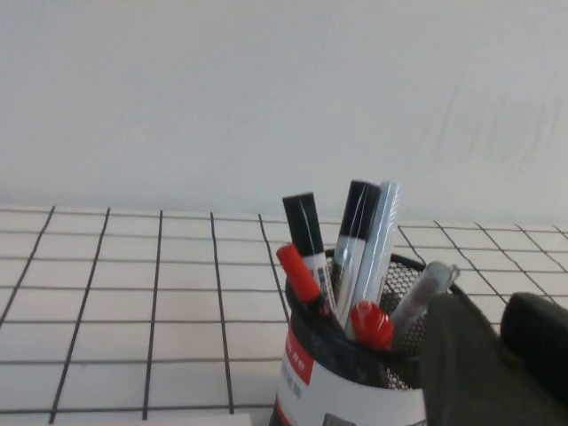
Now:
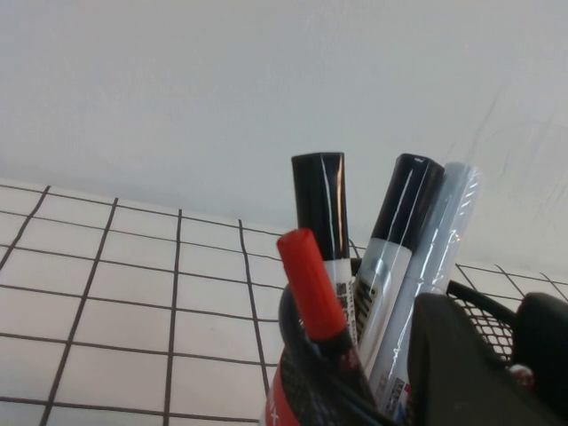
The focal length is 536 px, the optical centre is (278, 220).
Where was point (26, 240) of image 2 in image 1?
[104, 253]
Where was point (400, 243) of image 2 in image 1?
[356, 237]
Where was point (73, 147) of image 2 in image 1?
[124, 176]
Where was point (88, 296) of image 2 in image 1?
[158, 288]
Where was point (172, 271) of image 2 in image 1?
[213, 262]
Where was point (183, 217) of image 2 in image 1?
[214, 219]
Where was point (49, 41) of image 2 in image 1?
[97, 99]
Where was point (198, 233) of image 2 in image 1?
[228, 230]
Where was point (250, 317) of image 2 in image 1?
[276, 289]
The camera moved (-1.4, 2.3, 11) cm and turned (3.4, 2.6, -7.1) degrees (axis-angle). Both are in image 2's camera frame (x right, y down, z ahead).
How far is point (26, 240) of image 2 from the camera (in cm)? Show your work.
Match in image 1: (104, 253)
Lens distortion: small
With the camera's turn undone = (104, 253) rotated by (-3.4, -2.6, 7.1) degrees = (71, 262)
Shift in x = 71 - 26 = 45 px
Pixels from centre = 71 - 278 = -207 px
Depth = (focal length * move right - pixels from centre * move ahead) / shift = (536 * (-1.4) - (-207) * 11) / 45 = (-750.4 - (-2277)) / 45 = 1526.6 / 45 = 33.9 cm
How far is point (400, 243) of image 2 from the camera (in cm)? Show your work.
Match in image 1: (356, 237)
Lens distortion: small
With the camera's turn undone = (356, 237) rotated by (-3.4, -2.6, 7.1) degrees = (327, 277)
Shift in x = 327 - 400 = -73 px
Pixels from centre = 327 - 278 = 49 px
Depth = (focal length * move right - pixels from centre * move ahead) / shift = (536 * (-1.4) - 49 * 11) / (-73) = (-750.4 - 539) / (-73) = -1289.4 / (-73) = 17.7 cm
